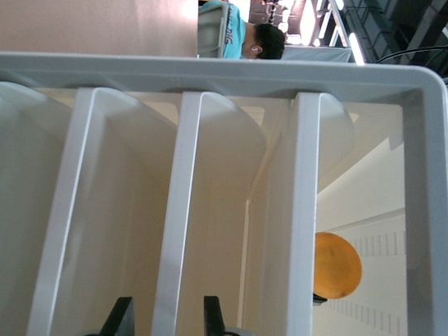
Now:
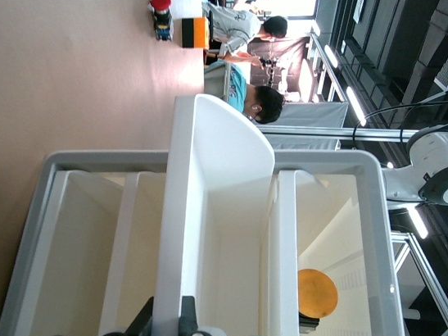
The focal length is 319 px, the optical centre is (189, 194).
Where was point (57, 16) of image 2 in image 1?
out of view
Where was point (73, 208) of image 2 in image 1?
[5, 138]
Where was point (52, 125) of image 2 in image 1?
out of view
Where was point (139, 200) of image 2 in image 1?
[95, 128]
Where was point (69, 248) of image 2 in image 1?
[1, 193]
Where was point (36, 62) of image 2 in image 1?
out of view
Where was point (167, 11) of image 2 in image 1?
out of view
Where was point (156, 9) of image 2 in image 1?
out of view
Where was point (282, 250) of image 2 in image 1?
[296, 206]
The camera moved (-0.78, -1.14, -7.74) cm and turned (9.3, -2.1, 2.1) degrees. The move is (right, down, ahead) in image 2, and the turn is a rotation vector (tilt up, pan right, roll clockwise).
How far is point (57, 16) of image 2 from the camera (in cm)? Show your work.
Match in image 1: out of view, so can't triangulate
Depth by eye ≈ 30.0 cm
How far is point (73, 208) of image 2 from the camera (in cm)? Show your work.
Match in image 1: (5, 138)
Lens distortion: small
Corrected for the turn = (5, 138) rotated by (-9.3, 2.1, -2.1) degrees = (22, 197)
Disparity in x = 22 - 73 = -51 px
Pixels from centre = 22 - 189 = -167 px
Depth = (focal length * move right - pixels from centre * move ahead) / disparity = (319 * (-0.78) - (-167) * (-7.74)) / (-51) = (-248.82 - 1292.58) / (-51) = -1541.4 / (-51) = 30.2 cm
